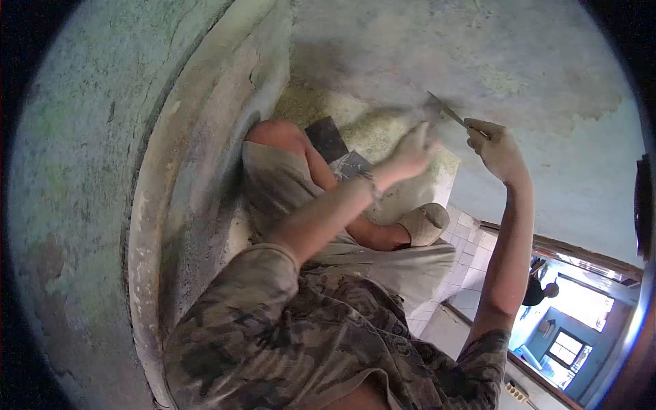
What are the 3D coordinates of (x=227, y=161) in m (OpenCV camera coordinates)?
(-0.176, -0.080, 0.326)

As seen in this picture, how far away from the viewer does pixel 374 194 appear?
0.327m

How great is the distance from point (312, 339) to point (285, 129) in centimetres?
35.5

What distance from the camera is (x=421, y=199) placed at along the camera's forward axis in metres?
0.592

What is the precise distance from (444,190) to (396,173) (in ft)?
1.293

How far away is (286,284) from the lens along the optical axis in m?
0.233

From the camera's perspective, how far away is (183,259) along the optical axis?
250 mm

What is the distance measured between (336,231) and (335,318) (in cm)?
15.1

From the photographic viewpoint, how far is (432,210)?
0.526 meters

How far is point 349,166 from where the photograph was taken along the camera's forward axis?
544 millimetres

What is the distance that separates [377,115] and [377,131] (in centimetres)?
4.7

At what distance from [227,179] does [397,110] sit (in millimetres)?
435

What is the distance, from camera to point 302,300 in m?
0.285

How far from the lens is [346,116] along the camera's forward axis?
1.749 ft

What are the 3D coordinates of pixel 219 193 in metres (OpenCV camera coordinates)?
(-0.199, -0.025, 0.340)

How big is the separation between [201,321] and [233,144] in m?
0.285

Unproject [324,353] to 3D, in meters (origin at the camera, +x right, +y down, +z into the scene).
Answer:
(-0.005, 0.139, 0.167)

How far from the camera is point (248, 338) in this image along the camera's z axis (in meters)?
0.144
